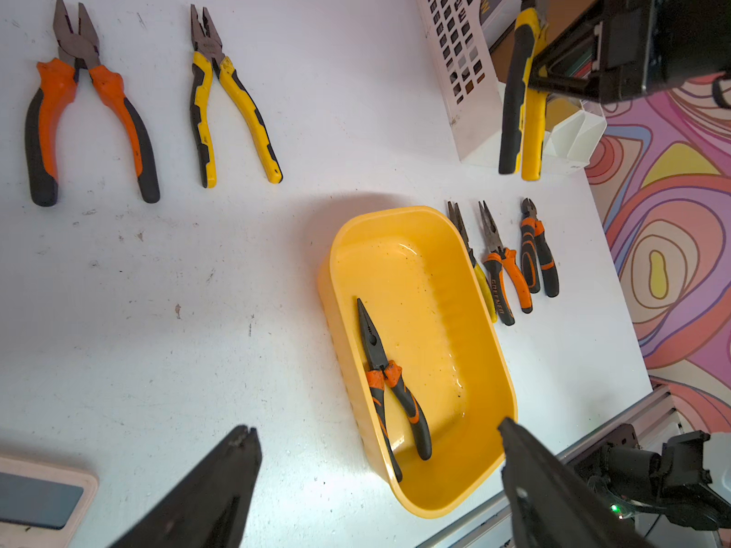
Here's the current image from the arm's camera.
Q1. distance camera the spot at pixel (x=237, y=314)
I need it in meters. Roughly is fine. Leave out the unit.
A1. 0.27

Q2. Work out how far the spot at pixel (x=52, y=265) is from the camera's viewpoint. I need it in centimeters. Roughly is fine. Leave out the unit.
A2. 22

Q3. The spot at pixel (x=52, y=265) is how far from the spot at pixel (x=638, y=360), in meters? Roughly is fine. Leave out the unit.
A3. 0.84

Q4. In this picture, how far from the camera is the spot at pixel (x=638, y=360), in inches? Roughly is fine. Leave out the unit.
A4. 23

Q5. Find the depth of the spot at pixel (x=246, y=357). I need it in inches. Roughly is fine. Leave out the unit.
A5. 10

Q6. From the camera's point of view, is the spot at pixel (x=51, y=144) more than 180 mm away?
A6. Yes

